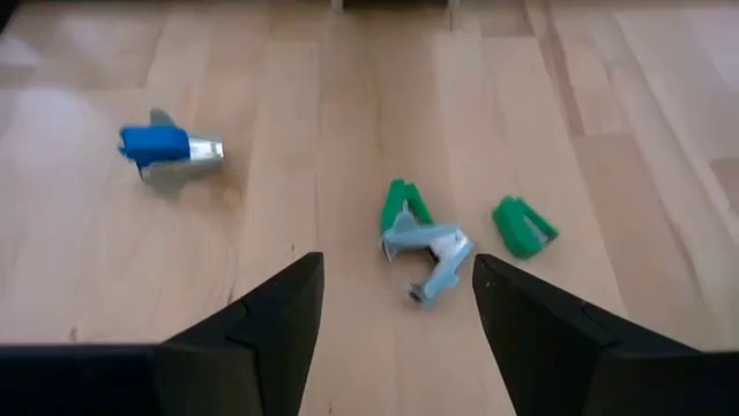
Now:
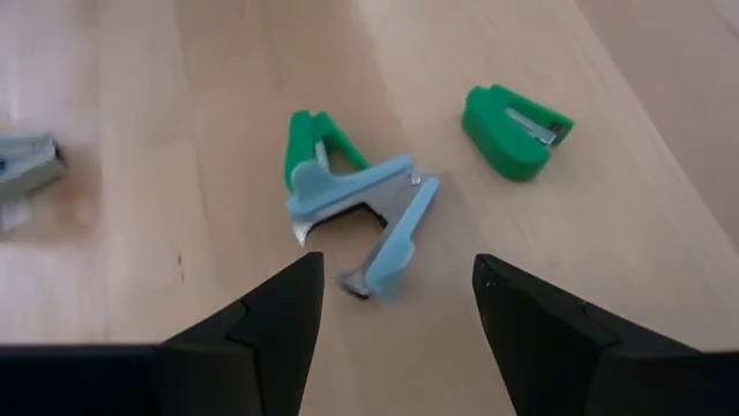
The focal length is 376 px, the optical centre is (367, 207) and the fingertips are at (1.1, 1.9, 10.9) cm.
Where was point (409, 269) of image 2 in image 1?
[455, 291]
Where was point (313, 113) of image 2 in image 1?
[406, 182]
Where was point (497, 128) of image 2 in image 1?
[514, 224]
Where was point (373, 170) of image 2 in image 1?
[437, 226]
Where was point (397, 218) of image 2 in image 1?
[447, 259]
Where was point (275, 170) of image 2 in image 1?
[368, 210]
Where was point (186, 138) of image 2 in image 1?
[311, 171]
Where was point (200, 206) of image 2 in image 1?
[313, 218]
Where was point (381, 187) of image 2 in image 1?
[440, 238]
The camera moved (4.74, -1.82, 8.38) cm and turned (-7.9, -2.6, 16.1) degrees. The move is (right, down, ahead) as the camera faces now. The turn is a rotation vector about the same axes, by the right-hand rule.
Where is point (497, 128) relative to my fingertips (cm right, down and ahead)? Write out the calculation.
In image 1: (514, 224)
Lens distortion: small
Without the rotation = (514, 224) rotated by (7.9, 2.6, -16.1) degrees = (527, 127)
Shift in x = 527 - 497 = 30 px
Pixels from centre = 527 - 367 = 160 px
Depth = (focal length * move right - pixels from centre * move ahead) / shift = (376 * 4.74 - 160 * 8.38) / 30 = (1782.24 - 1340.8) / 30 = 441.44 / 30 = 14.7 cm
Right of the camera = (x - centre x) * depth / focal length = (497 - 367) * 14.7 / 376 = 5.1 cm
Down from the camera = (y - centre y) * depth / focal length = (128 - 207) * 14.7 / 376 = -3.1 cm
From the fingertips = (right, down, depth) - fingertips = (5.1, -3.1, 14.7) - (1.1, 1.9, 10.9) = (4.0, -5.0, 3.8) cm
Would the fingertips close on that exact spot? no
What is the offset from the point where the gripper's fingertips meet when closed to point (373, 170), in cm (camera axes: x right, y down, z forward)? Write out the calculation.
In image 1: (437, 226)
Lens distortion: small
Without the rotation = (437, 226) rotated by (7.9, 2.6, -16.1) degrees = (450, 152)
Shift in x = 450 - 373 = 77 px
Pixels from centre = 450 - 367 = 83 px
Depth = (focal length * move right - pixels from centre * move ahead) / shift = (376 * 4.74 - 83 * 8.38) / 77 = (1782.24 - 695.54) / 77 = 1086.7 / 77 = 14.1 cm
Right of the camera = (x - centre x) * depth / focal length = (373 - 367) * 14.1 / 376 = 0.2 cm
Down from the camera = (y - centre y) * depth / focal length = (170 - 207) * 14.1 / 376 = -1.4 cm
From the fingertips = (right, down, depth) - fingertips = (0.2, -1.4, 14.1) - (1.1, 1.9, 10.9) = (-0.9, -3.3, 3.2) cm
Would the fingertips close on that exact spot? no
